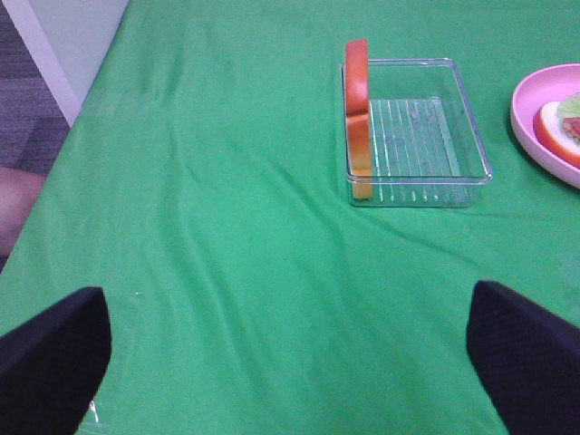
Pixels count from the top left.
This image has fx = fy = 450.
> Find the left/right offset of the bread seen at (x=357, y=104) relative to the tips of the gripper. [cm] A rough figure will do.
right by 6 centimeters
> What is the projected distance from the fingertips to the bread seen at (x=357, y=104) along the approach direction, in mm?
around 284 millimeters
